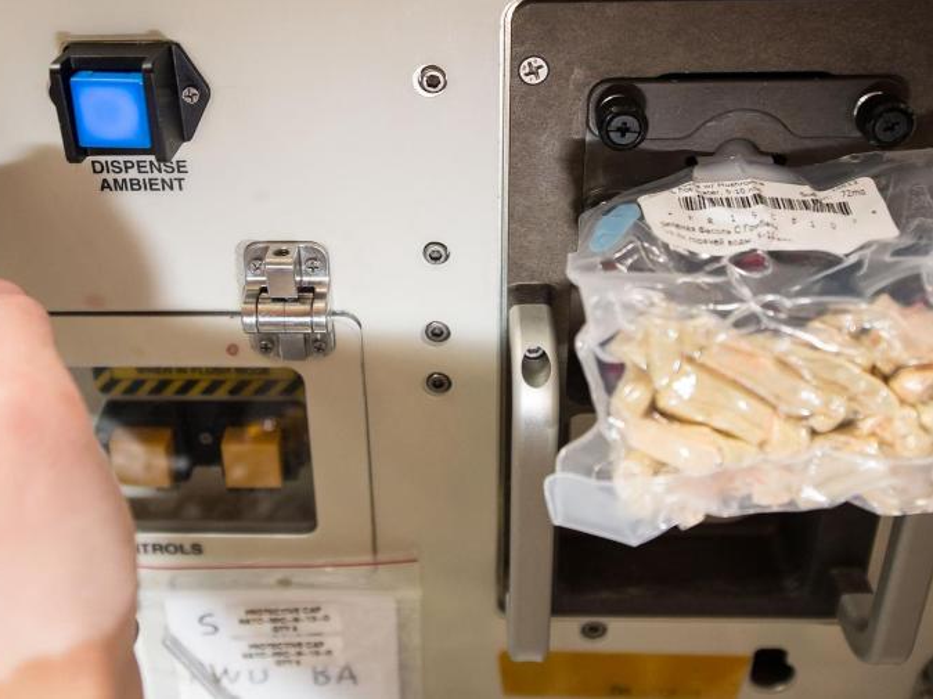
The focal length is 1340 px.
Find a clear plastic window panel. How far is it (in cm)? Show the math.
Location: (205, 445)
Opposite edges: (80, 391), (312, 487)
Size in the image = sqrt((312 - 80)**2 + (487 - 391)**2) = 251 px
Actual size ~ 9.6 cm
Depth = focal length * actual size / size in the image = 1340 * 9.6 / 251 = 51.3 cm
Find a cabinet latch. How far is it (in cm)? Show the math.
Location: (287, 299)
Opposite edges: (277, 241), (296, 359)
Size in the image = sqrt((296 - 277)**2 + (359 - 241)**2) = 120 px
Actual size ~ 3.9 cm
Depth = focal length * actual size / size in the image = 1340 * 3.9 / 120 = 43.5 cm
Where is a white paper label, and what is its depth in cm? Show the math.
Location: (767, 215)
Opposite edges: (645, 215), (892, 215)
Size in the image = 892 - 645 = 247 px
Actual size ~ 7.0 cm
Depth = focal length * actual size / size in the image = 1340 * 7.0 / 247 = 38.0 cm
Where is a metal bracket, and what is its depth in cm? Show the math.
Location: (529, 478)
Opposite edges: (526, 659), (533, 303)
Size in the image = sqrt((533 - 526)**2 + (659 - 303)**2) = 356 px
Actual size ~ 10.9 cm
Depth = focal length * actual size / size in the image = 1340 * 10.9 / 356 = 41.0 cm
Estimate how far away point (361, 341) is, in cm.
45.5
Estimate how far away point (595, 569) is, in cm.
50.7
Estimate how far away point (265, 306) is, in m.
0.443
